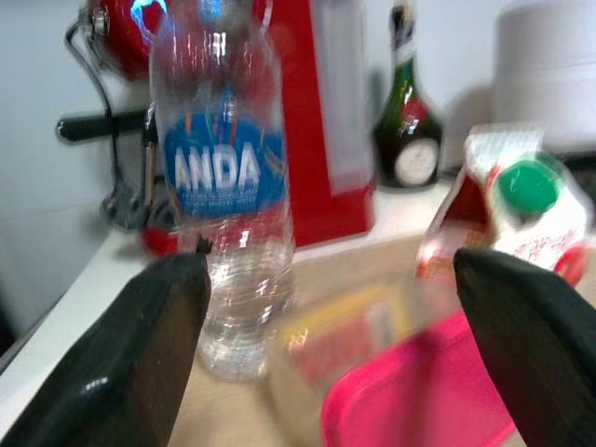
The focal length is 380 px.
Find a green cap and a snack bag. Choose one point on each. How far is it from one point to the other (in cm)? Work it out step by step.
Green cap: at (528, 185), depth ~ 18.4 cm
Snack bag: at (516, 202), depth ~ 18.4 cm
Offset across the image ~ 1.0 cm
Depth offset = 18.4 - 18.4 = 0.0 cm
Distance = sqrt(offset across the image**2 + depth offset**2) = sqrt(1.0**2 + 0.0**2) = 1.0 cm
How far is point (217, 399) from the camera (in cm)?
20.5
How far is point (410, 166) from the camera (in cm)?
49.6
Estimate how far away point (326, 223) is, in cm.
38.0
